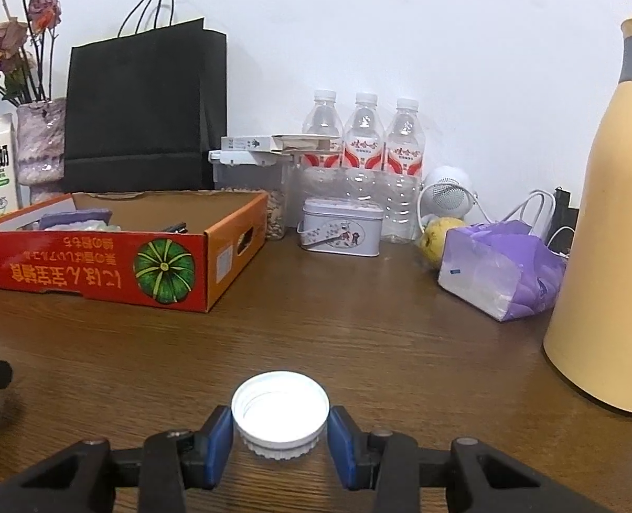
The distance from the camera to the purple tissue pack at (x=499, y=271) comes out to 35.5 cm.
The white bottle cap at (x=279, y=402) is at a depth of 14.2 cm.
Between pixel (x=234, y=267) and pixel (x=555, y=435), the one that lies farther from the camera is pixel (x=234, y=267).
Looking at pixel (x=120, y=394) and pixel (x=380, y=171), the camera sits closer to pixel (x=120, y=394).
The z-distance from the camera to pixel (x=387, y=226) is 58.7 cm.
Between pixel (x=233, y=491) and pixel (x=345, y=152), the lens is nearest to pixel (x=233, y=491).
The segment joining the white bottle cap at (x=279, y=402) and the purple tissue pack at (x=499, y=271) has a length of 29.2 cm.
